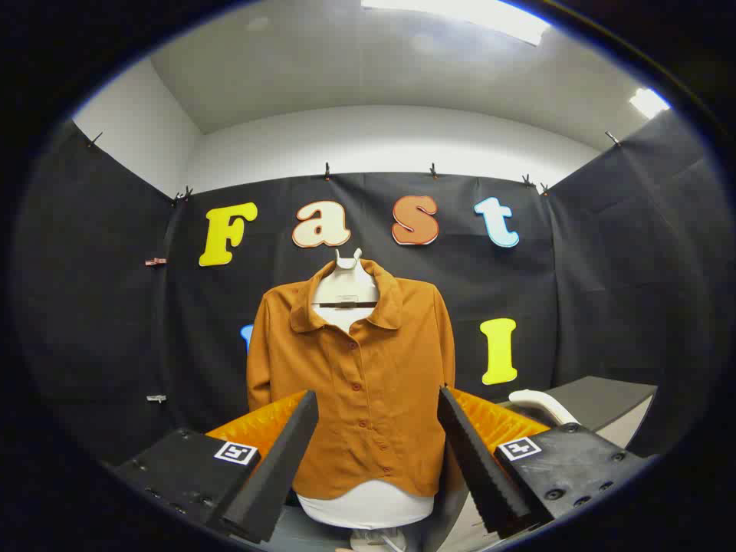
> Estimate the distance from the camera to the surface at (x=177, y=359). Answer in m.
0.831
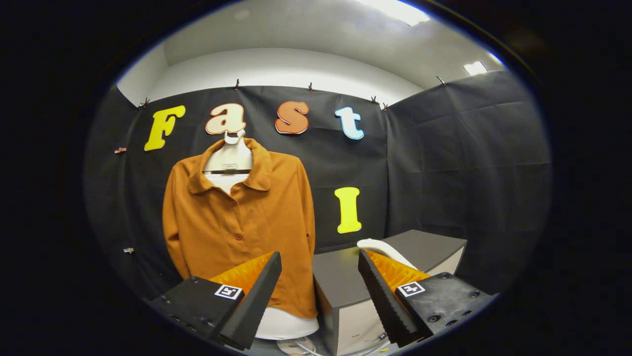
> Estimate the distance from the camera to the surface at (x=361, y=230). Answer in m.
0.980
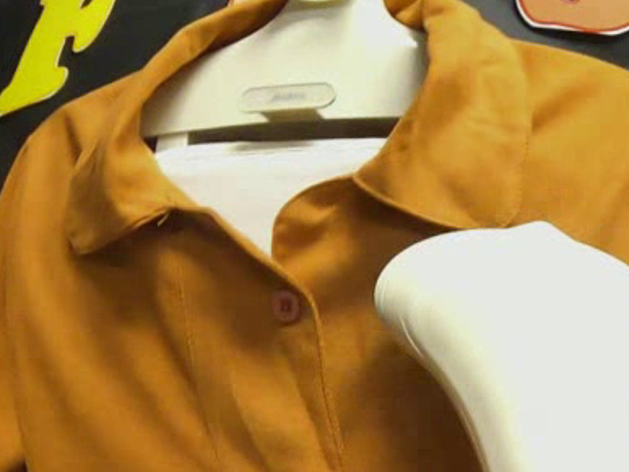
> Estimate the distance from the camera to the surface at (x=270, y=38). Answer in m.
0.253
